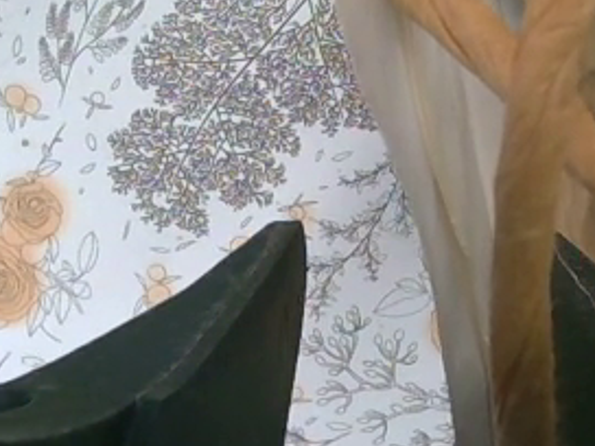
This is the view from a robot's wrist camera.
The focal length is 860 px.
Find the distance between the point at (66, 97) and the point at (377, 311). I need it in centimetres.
Straight line: 16.3 centimetres.
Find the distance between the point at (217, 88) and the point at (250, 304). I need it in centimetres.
Straight line: 26.4 centimetres.
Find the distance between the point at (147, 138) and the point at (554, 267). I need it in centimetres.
Straight line: 27.8 centimetres.
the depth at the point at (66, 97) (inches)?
I'd estimate 14.9 inches.
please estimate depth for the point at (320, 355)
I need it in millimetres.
Looks like 399 millimetres.
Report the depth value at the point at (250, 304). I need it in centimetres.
That's 10.9 centimetres.
